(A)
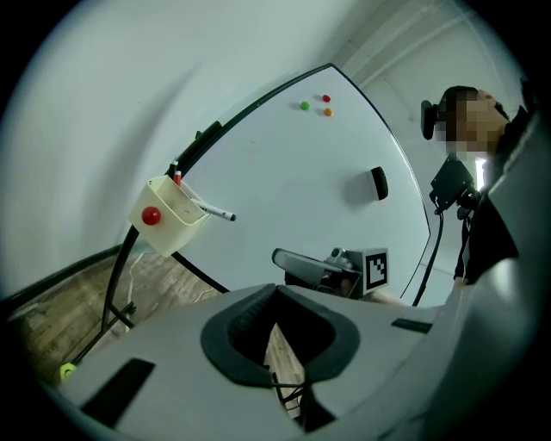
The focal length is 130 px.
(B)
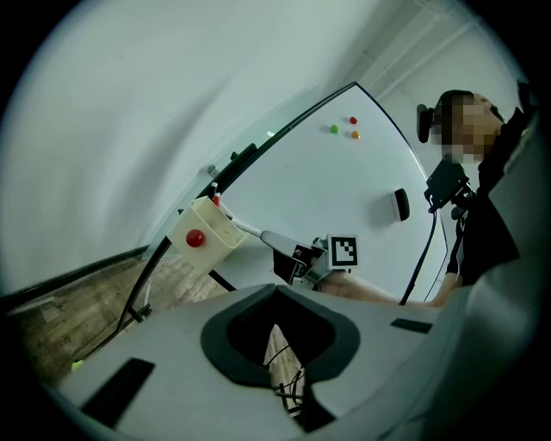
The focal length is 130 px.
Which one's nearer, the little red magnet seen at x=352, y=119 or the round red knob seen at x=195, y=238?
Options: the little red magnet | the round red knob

the round red knob

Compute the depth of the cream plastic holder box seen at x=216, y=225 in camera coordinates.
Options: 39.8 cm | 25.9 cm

25.9 cm

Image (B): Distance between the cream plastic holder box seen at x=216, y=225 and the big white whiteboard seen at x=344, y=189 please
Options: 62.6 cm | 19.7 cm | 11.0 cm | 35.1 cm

35.1 cm

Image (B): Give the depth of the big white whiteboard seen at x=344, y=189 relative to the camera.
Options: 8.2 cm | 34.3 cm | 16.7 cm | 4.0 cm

34.3 cm

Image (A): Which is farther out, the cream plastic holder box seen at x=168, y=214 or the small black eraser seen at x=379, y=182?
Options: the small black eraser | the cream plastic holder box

the small black eraser

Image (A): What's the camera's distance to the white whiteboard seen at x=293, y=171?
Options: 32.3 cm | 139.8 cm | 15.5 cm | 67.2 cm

32.3 cm

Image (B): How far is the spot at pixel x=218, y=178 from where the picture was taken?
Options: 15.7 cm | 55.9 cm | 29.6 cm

29.6 cm

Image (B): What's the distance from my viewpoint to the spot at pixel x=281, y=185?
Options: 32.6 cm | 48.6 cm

32.6 cm

